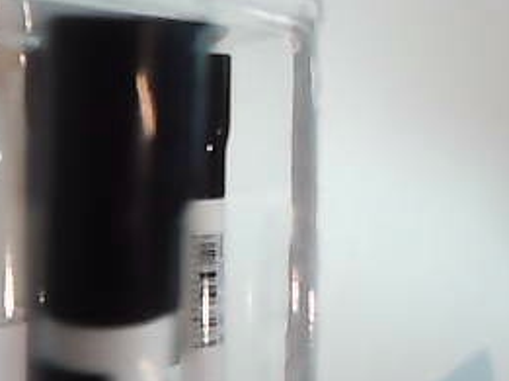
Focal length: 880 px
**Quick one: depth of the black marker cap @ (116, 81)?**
16.1 centimeters

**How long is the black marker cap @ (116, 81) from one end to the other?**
5.6 centimeters

